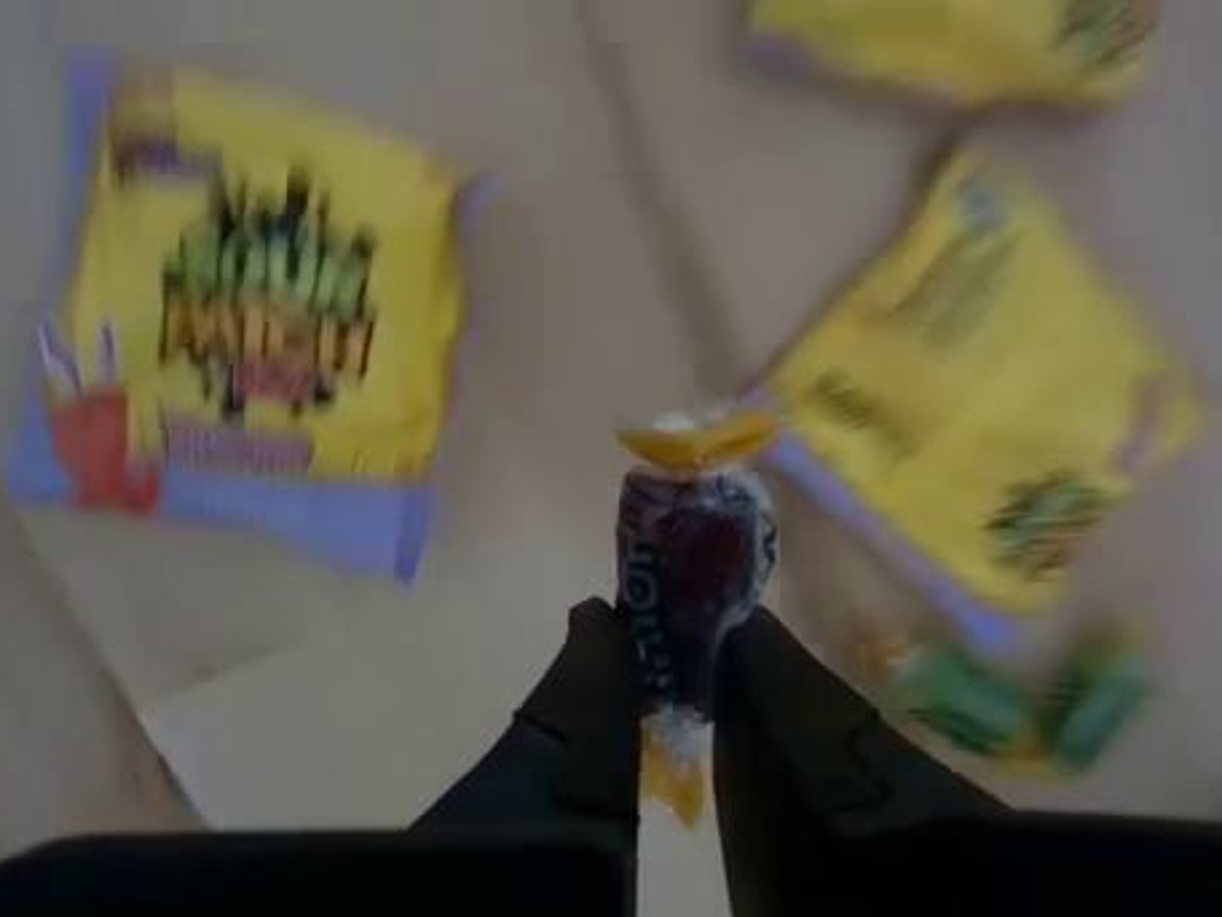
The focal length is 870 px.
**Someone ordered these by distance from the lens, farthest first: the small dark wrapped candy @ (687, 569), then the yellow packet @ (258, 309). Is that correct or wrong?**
wrong

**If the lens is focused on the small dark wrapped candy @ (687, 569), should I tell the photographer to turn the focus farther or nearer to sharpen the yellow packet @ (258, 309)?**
farther

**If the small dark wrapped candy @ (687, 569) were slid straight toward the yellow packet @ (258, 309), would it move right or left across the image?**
left

